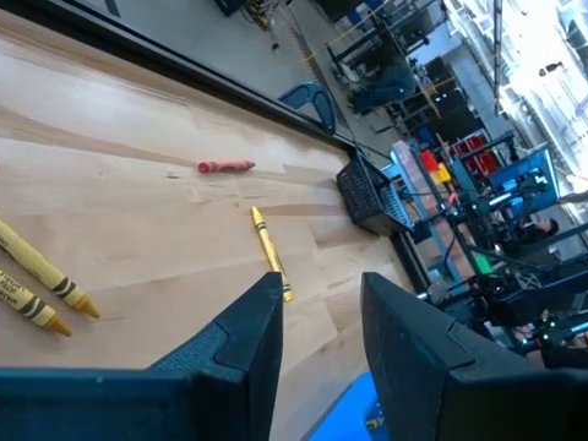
The spot at pixel (379, 71) appears at a camera distance of 191.4 in.
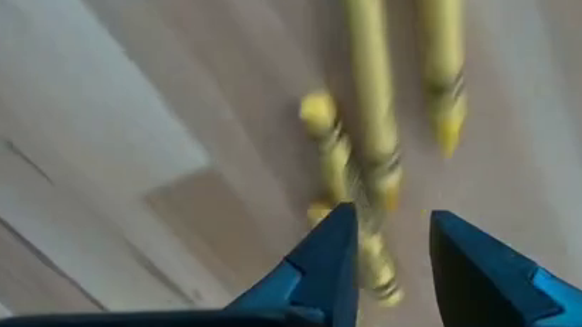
The spot at pixel (173, 264) appears at a camera distance of 7.0 in.
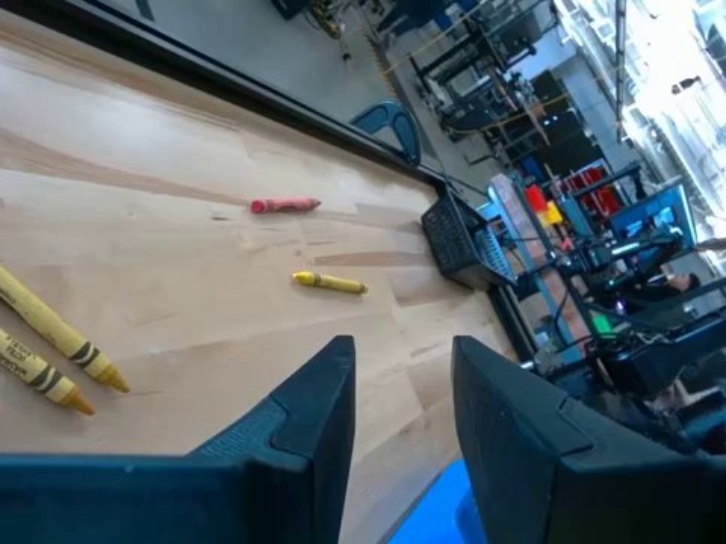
The spot at pixel (507, 389) appears at a camera distance of 3.0 in.
